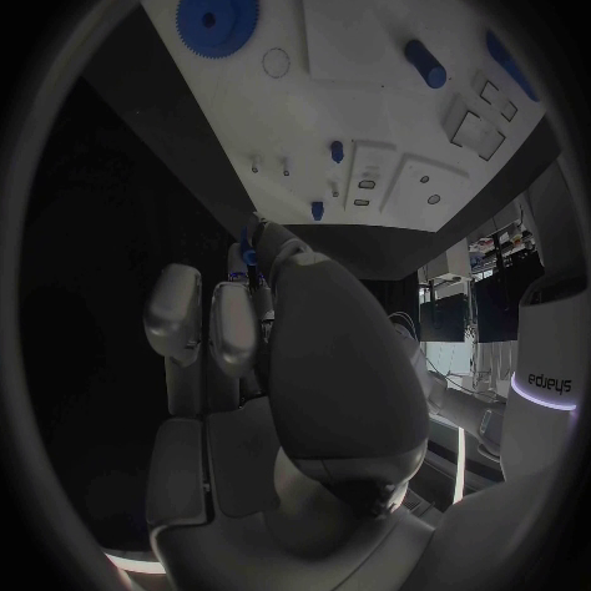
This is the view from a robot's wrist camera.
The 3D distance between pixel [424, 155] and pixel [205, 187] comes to 0.322 m.
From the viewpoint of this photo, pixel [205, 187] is 0.230 m away.
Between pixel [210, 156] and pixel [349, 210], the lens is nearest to pixel [210, 156].
